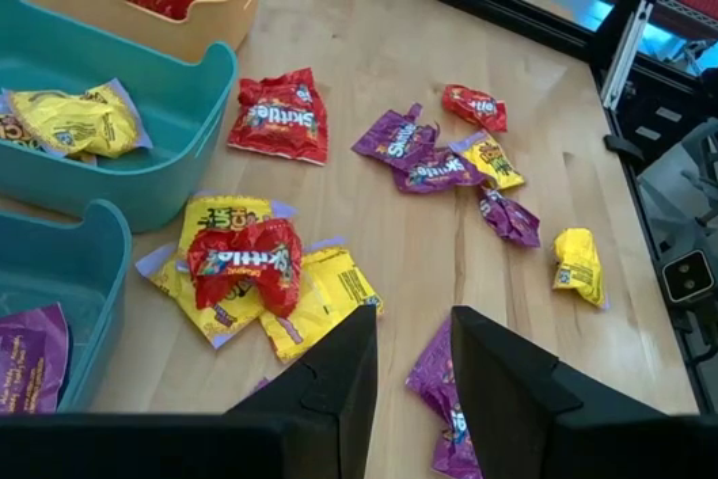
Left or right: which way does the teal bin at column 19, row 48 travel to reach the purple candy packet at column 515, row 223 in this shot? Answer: right
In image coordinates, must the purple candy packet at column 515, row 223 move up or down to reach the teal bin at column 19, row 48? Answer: up
